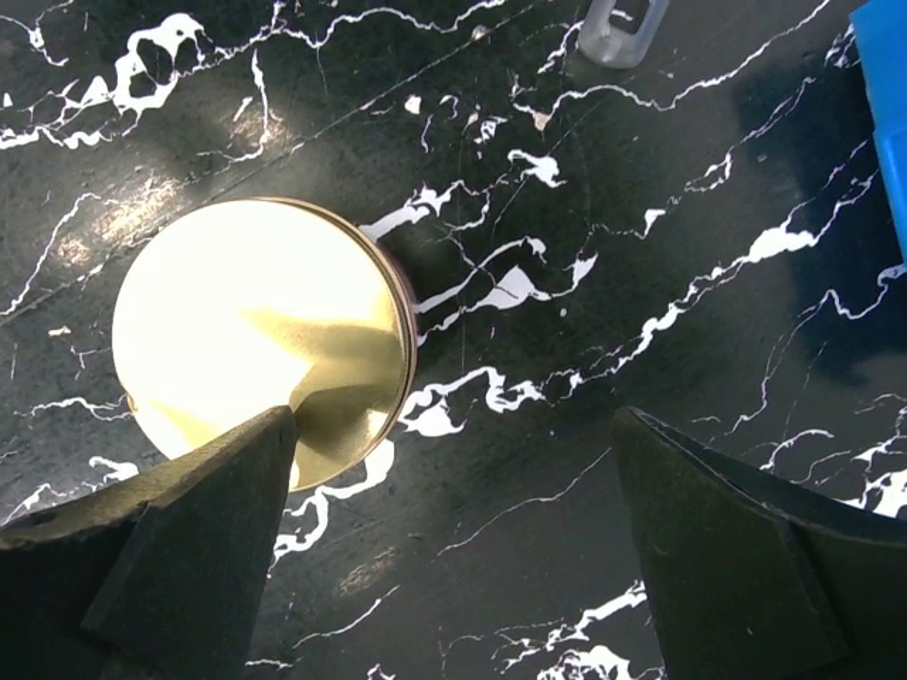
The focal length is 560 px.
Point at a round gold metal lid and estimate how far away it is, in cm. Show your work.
Location: (260, 305)
Endpoints: (117, 299), (412, 377)
Apparent size = √((412 - 117)² + (377 - 299)²) = 305 px
Real size ≈ 8.3 cm
Distance = focal length · real size / apparent size = 560 · 8.3 / 305 = 15.2 cm
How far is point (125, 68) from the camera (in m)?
0.206
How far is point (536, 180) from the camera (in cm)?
21.6
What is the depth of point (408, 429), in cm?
22.9
